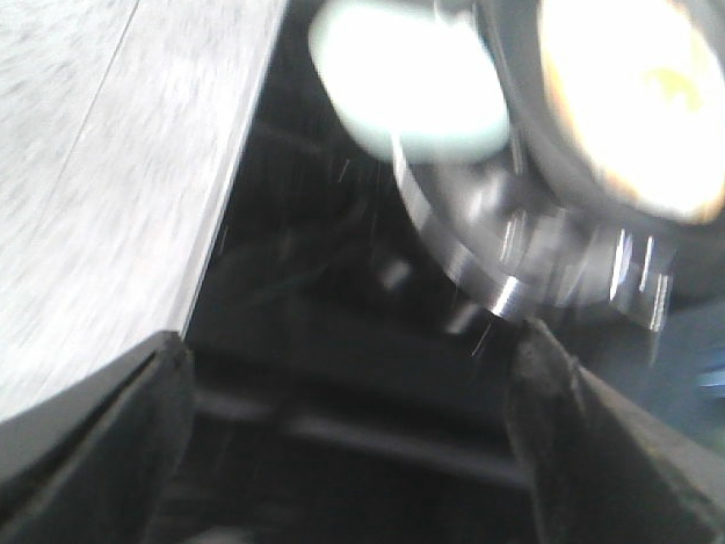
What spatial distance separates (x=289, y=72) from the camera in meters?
0.261

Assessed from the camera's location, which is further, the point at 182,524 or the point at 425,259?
the point at 425,259

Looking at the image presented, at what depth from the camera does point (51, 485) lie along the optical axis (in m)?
0.068

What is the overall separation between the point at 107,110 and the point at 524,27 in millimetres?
171

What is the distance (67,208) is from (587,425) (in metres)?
0.195

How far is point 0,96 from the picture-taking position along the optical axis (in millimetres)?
212

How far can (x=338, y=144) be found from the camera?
0.859 ft

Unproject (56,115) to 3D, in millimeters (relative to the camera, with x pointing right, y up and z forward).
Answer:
(-117, 60, 219)

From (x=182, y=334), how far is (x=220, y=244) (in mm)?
39

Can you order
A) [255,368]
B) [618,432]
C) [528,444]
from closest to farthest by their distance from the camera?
[618,432], [528,444], [255,368]

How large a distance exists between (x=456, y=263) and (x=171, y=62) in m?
0.156

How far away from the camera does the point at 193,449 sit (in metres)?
0.207

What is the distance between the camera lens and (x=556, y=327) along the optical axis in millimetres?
280

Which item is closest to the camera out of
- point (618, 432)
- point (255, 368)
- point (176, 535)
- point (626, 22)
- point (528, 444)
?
point (618, 432)

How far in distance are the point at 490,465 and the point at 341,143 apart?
15.9cm

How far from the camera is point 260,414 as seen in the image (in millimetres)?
219

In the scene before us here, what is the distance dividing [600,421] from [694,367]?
0.279 m

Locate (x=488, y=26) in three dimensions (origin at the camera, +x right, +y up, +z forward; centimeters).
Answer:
(5.0, 9.8, 22.4)

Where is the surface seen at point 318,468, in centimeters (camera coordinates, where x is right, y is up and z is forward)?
(-1.7, -7.5, 22.2)

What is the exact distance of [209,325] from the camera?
220 mm

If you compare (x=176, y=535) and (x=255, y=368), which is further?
(x=255, y=368)

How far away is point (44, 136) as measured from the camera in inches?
8.47

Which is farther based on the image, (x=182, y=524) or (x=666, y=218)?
(x=666, y=218)
